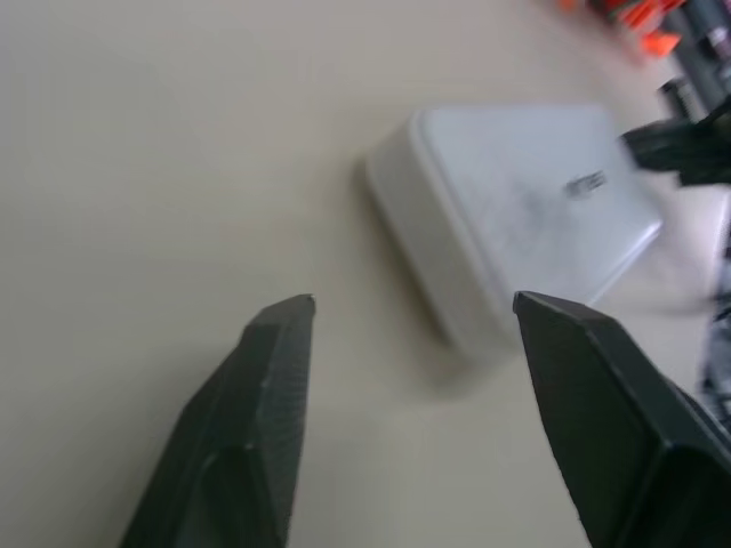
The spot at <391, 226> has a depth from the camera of 16.5 cm.
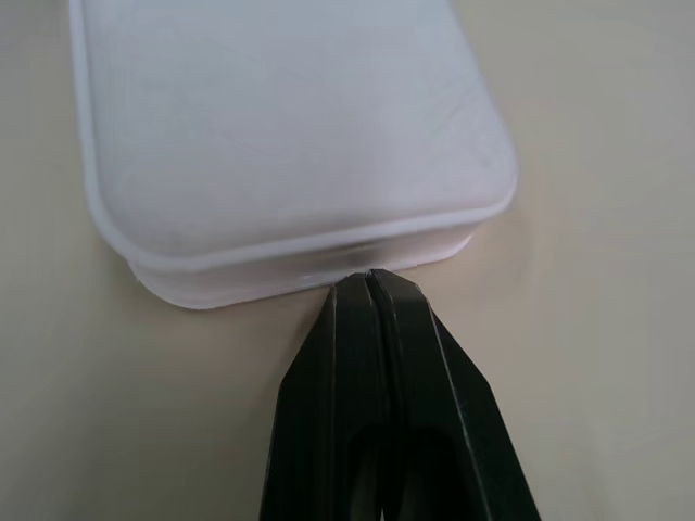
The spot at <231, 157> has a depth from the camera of 8.0 cm.
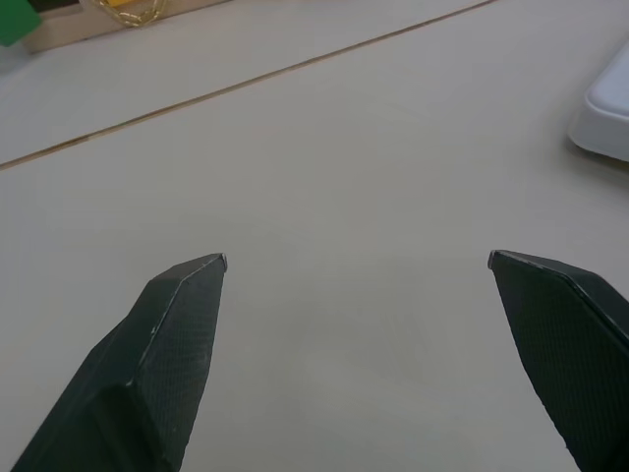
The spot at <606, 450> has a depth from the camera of 6.1 cm.
